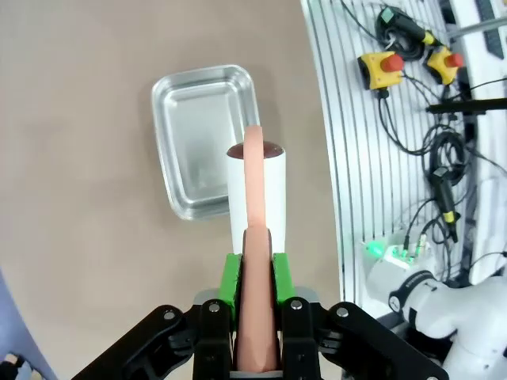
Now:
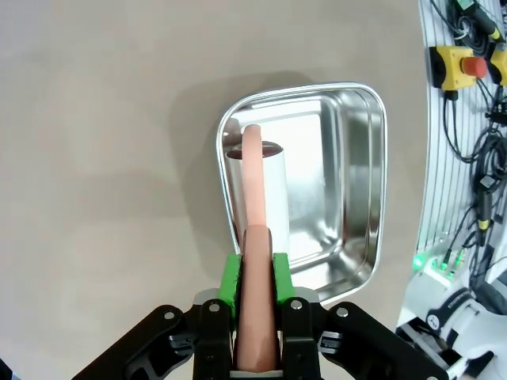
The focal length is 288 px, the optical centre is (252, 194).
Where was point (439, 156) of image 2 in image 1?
[380, 150]
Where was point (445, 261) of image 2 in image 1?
[405, 248]
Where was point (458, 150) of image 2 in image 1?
[403, 144]
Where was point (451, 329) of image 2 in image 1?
[410, 308]
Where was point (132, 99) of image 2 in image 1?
[121, 88]
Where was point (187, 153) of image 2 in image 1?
[147, 117]
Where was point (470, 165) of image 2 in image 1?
[421, 157]
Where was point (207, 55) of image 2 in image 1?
[159, 65]
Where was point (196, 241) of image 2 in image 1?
[151, 172]
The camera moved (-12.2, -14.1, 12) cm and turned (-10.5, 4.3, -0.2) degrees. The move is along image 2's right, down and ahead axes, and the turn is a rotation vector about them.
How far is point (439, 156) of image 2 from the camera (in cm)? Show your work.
In image 1: (380, 150)
Lens distortion: too large to triangulate
Estimated depth: about 49.0 cm
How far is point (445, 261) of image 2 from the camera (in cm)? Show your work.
In image 1: (405, 248)
Lens distortion: too large to triangulate
Estimated depth: about 55.1 cm
